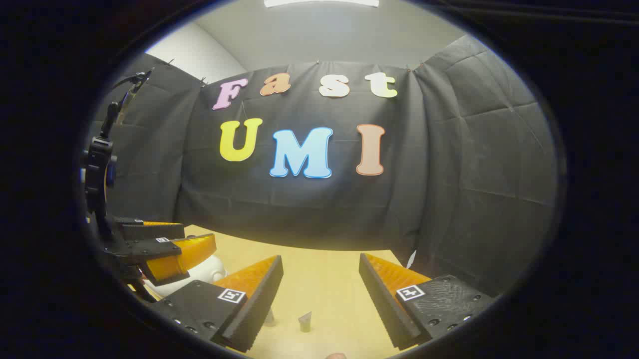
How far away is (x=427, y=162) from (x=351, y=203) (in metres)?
0.54

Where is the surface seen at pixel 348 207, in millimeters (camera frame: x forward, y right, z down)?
(846, 148, 144)

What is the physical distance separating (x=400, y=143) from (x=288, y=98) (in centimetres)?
77.1

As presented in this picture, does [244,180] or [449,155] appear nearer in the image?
[449,155]

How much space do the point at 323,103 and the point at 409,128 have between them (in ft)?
1.80

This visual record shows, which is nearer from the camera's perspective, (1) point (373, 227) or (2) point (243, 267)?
(2) point (243, 267)

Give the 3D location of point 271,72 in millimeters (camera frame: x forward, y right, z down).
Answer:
(914, -386, -987)

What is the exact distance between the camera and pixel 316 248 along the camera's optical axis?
0.86 meters

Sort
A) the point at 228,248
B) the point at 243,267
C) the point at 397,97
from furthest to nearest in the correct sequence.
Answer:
the point at 397,97 → the point at 228,248 → the point at 243,267

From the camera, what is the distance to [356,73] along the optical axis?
0.85 m

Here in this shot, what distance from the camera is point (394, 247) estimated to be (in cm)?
81.7

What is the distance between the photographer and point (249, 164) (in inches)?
35.67

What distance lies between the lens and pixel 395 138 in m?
0.82

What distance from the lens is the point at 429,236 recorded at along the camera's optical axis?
0.70 metres

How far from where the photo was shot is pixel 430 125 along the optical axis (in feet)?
2.48

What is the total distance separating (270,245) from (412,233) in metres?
0.80

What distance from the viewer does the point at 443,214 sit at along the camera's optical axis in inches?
25.32

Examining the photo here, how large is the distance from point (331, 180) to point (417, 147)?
1.814ft

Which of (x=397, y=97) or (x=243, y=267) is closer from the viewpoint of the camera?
(x=243, y=267)

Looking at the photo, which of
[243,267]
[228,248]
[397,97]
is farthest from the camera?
[397,97]

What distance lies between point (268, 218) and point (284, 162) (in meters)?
0.38

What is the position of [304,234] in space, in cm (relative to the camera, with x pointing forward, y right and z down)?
(86.7, -9.3, 32.9)

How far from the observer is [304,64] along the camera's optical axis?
0.89 meters
